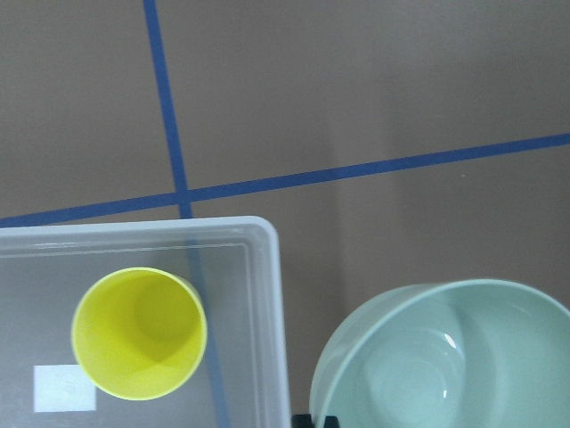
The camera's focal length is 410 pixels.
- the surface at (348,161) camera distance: 0.354 m
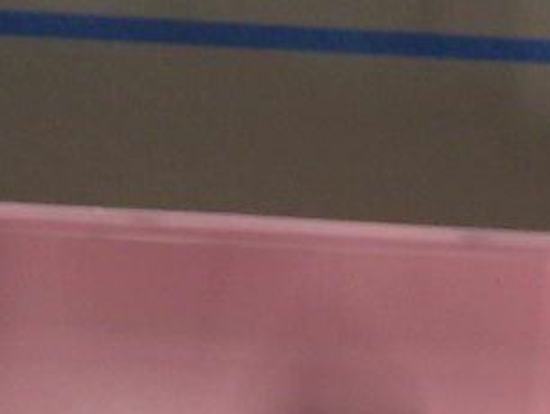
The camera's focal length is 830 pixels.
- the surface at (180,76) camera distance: 0.346 m
